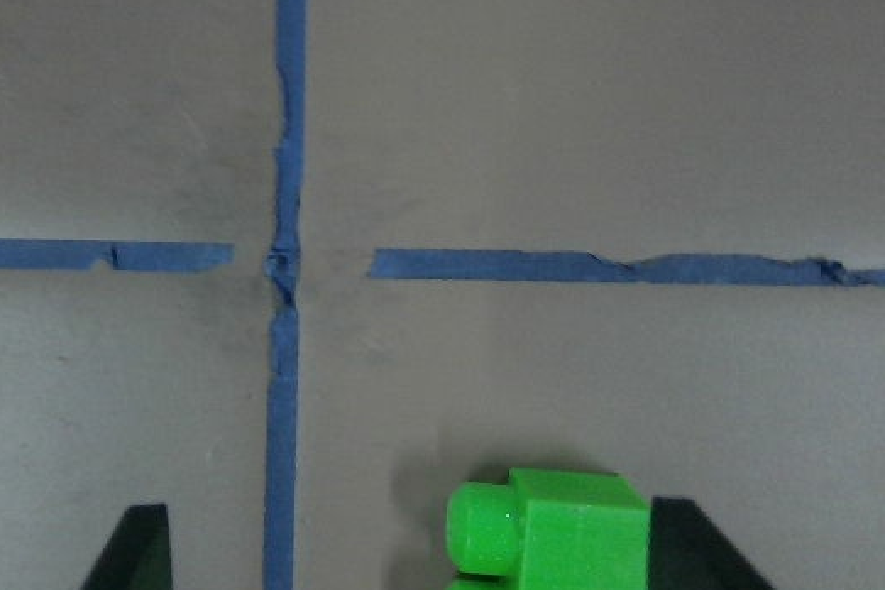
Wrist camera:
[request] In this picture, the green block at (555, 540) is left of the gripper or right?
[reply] right
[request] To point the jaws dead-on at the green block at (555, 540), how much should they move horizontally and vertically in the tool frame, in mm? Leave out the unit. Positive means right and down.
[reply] (49, 39)
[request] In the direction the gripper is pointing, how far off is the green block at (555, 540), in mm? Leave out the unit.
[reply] 66
